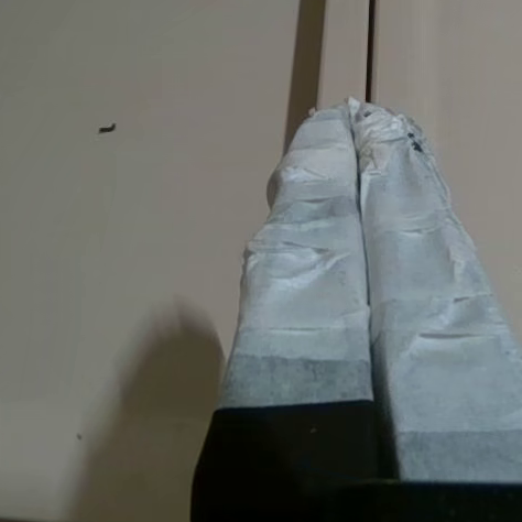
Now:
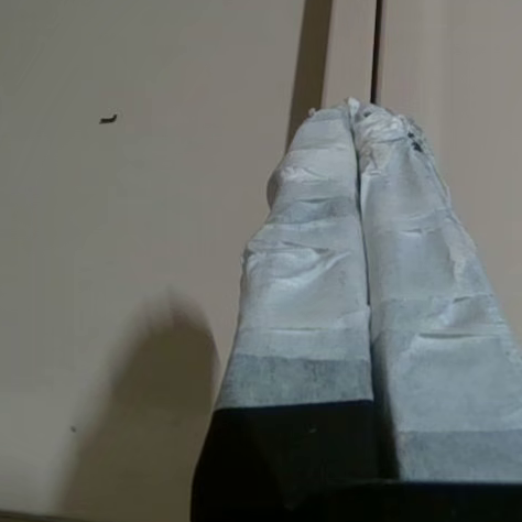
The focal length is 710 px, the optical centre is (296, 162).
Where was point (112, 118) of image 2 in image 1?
[111, 127]
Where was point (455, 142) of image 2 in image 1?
[453, 141]
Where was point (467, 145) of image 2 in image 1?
[466, 144]
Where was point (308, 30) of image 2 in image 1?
[305, 34]
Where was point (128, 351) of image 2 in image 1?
[134, 359]
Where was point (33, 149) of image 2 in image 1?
[35, 161]
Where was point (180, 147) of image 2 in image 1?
[180, 154]
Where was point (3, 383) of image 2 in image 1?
[12, 395]
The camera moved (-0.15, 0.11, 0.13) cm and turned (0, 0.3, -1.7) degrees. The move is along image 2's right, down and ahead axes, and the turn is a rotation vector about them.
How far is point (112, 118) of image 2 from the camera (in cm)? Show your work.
Match in image 1: (111, 127)
Lens distortion: small
Without the rotation = (111, 127) rotated by (0, -0.3, 1.7) degrees = (108, 121)
Parallax in x = 108 - 112 = -4 px, too small to triangulate
Depth by eye ≈ 24.7 cm
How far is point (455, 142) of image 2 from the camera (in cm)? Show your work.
Match in image 1: (453, 141)
Lens distortion: small
Without the rotation = (453, 141) rotated by (0, -0.3, 1.7) degrees = (450, 146)
Parallax in x = 450 - 455 = -5 px, too small to triangulate
Depth by eye ≈ 24.4 cm
